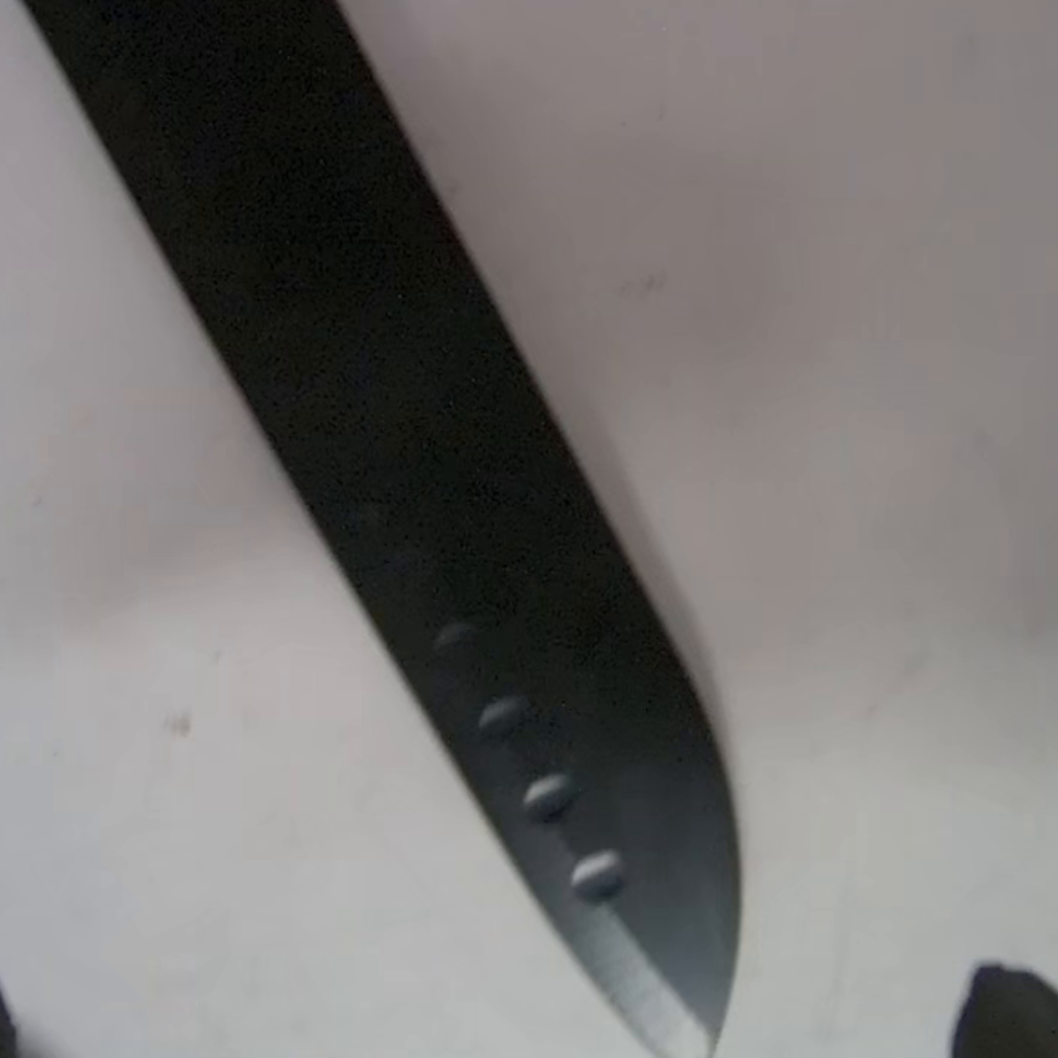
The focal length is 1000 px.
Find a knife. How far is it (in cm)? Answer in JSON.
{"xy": [364, 384], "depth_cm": 14.6}
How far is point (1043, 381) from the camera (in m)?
0.136
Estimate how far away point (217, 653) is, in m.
0.154
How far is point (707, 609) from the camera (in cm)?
14.3
